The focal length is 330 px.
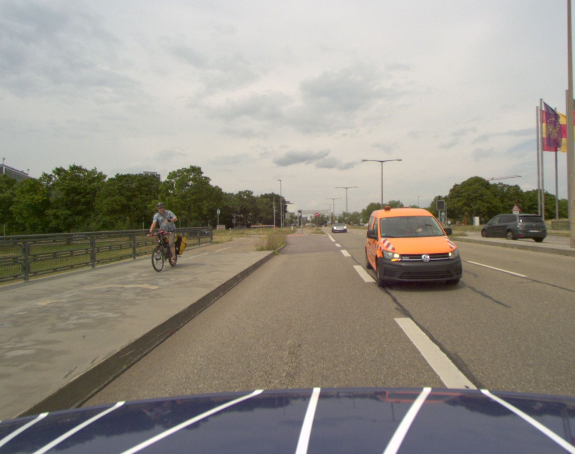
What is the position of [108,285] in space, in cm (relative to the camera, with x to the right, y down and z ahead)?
(-420, 139, 827)

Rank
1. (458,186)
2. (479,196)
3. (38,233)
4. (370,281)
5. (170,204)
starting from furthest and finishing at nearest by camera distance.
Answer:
(38,233) > (458,186) > (479,196) > (170,204) > (370,281)

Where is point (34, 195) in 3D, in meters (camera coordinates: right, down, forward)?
(-37.10, -4.63, 52.38)

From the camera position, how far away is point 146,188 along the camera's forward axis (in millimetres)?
52726

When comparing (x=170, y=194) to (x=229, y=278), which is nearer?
(x=229, y=278)

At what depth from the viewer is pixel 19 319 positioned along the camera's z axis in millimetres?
5633

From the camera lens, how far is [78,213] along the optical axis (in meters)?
57.5

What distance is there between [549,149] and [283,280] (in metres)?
58.8

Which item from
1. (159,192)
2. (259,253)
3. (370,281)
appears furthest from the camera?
(159,192)

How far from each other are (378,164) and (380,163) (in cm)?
44

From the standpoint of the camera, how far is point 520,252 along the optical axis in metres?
12.9

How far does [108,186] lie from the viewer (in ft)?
172

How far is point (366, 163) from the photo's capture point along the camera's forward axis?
4574 centimetres

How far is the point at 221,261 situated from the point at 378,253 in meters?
6.57

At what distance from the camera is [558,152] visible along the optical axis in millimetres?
47608

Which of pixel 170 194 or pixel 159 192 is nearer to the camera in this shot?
pixel 170 194

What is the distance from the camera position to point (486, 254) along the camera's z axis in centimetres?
1403

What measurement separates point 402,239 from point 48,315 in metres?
8.19

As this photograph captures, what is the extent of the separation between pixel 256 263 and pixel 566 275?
9.53 m

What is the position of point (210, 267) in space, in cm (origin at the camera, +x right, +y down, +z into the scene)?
(-245, 134, 1098)

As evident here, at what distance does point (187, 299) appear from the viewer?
261 inches

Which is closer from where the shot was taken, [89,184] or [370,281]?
[370,281]

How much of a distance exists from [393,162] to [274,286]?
136 ft
